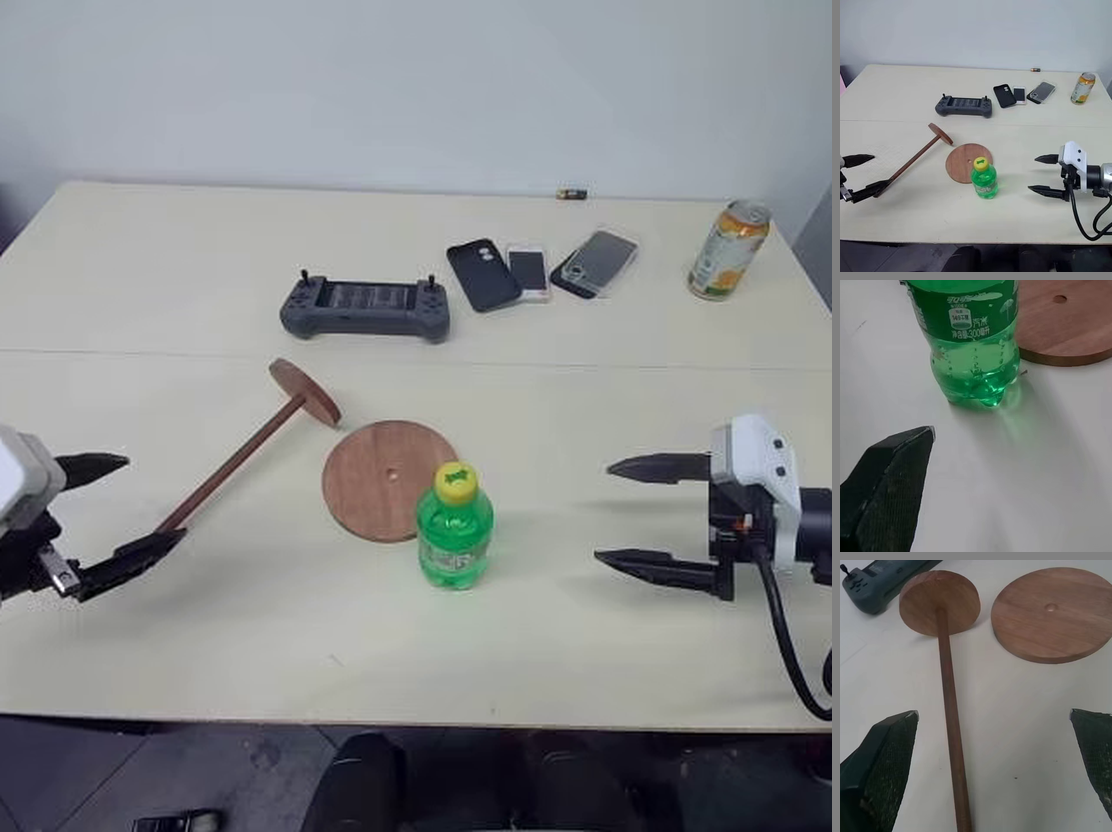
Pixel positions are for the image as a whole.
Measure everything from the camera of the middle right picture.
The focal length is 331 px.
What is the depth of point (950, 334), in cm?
17.0
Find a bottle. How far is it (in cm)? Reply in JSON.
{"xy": [963, 313], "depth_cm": 16.0}
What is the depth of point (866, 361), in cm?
26.1
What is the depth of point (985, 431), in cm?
22.2
